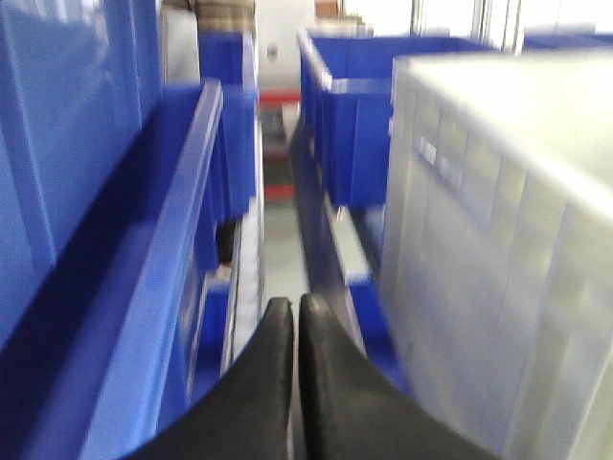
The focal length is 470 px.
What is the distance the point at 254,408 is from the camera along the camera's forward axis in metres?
0.07

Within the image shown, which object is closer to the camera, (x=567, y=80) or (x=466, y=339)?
(x=466, y=339)

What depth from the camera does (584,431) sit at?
7.36 inches

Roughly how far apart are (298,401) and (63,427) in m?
0.17

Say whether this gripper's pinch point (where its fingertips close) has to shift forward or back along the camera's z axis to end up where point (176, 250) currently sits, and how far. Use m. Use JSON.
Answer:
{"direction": "forward", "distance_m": 0.101}

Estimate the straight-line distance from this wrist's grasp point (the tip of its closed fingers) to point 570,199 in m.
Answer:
0.12

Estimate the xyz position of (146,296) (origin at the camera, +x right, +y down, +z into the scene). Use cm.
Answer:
(-5.9, 3.4, 19.2)

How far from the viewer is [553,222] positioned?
188 millimetres

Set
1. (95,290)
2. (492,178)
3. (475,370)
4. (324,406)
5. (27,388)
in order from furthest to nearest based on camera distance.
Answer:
(95,290) → (27,388) → (475,370) → (492,178) → (324,406)

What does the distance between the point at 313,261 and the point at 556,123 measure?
0.26 metres

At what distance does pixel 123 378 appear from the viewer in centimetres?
15.9

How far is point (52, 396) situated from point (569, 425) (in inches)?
13.25

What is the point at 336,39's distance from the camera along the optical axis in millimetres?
902

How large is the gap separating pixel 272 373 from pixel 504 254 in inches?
7.10

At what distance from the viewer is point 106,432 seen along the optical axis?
0.466ft

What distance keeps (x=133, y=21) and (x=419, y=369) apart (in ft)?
1.14

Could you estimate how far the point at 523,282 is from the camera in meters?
0.22

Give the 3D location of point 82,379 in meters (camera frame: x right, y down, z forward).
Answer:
(-0.160, 0.129, 0.369)

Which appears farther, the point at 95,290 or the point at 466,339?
the point at 95,290

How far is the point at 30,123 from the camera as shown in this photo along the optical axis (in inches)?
8.04

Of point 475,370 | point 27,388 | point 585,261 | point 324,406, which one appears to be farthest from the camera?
point 27,388

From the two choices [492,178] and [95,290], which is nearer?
[492,178]

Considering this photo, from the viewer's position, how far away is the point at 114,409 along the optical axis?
0.15 meters

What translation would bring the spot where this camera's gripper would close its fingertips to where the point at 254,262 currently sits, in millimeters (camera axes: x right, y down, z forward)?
(-43, 27, 405)

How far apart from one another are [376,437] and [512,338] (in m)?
0.19

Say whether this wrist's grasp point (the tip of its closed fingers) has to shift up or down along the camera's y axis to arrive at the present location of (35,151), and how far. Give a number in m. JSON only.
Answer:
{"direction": "up", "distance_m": 0.056}

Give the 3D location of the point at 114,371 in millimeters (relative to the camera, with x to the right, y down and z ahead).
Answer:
(-60, 55, 164)
